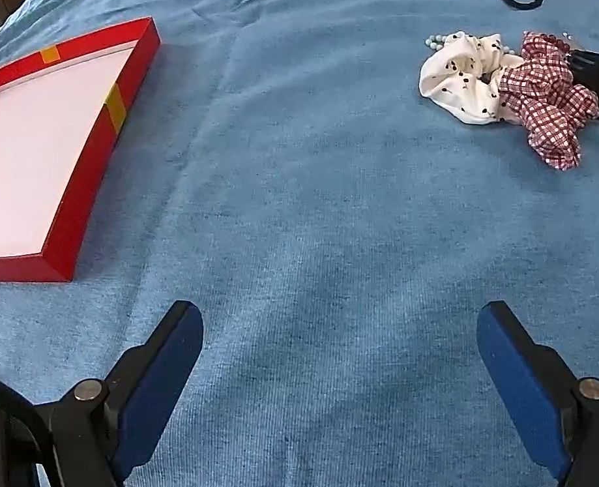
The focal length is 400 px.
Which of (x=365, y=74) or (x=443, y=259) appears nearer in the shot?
(x=443, y=259)

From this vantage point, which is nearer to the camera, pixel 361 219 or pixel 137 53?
pixel 361 219

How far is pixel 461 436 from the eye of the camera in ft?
0.462

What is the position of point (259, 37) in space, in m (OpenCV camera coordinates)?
(-0.039, -0.181, 0.322)

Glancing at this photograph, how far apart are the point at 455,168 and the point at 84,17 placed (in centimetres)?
54.2

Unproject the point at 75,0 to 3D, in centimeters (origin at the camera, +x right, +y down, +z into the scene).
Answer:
(-38.3, -37.7, 49.1)

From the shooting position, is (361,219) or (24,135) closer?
(361,219)

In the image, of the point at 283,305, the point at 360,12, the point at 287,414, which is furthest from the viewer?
the point at 360,12

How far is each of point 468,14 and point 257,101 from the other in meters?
0.231

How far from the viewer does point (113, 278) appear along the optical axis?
0.205m

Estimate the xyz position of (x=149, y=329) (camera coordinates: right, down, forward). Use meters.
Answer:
(-0.073, 0.043, 0.183)

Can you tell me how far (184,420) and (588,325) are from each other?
191 mm

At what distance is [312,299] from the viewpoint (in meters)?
0.184

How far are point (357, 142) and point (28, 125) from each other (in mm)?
298

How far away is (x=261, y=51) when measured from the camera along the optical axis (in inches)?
12.13

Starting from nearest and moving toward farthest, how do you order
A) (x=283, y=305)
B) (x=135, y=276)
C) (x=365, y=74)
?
(x=283, y=305), (x=135, y=276), (x=365, y=74)

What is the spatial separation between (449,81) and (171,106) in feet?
0.675

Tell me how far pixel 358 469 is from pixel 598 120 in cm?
27.8

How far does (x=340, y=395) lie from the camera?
158 mm

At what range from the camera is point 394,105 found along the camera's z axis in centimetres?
25.6

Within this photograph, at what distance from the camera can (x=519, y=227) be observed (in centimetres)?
19.0

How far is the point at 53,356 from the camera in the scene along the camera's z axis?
0.599 ft

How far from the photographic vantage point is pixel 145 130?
27.3 cm
